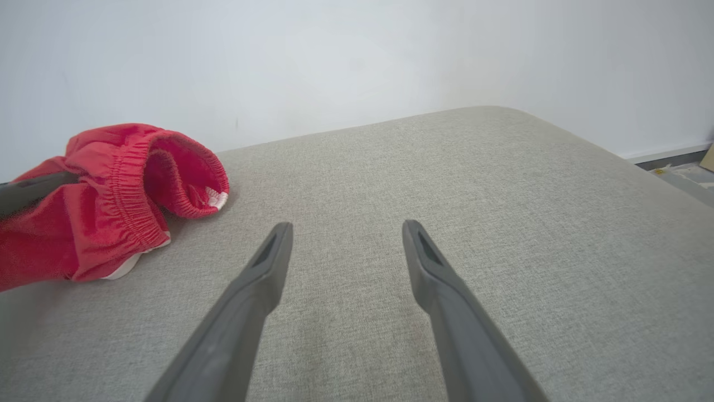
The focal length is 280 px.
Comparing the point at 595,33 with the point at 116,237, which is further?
the point at 595,33

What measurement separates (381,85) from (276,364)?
538 mm

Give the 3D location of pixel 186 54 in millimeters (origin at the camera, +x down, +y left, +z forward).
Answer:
(-297, 307, 471)

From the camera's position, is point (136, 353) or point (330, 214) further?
point (330, 214)

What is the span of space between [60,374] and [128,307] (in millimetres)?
50

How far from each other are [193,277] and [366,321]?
0.430 ft

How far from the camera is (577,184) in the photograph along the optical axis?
9.37 inches

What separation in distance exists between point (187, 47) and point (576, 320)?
640 mm

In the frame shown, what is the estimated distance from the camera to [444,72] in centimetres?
54.5

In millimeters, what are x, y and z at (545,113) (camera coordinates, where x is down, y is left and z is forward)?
(-250, -429, 619)

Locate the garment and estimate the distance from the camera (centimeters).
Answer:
(105, 195), 17.4 centimeters

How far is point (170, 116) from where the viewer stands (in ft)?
1.718

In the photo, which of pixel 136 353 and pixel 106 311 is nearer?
pixel 136 353

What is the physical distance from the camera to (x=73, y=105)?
485 mm

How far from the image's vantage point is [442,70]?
542 millimetres

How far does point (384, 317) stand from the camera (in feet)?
0.529

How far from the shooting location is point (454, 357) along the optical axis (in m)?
0.066

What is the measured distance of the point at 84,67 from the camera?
17.96 inches
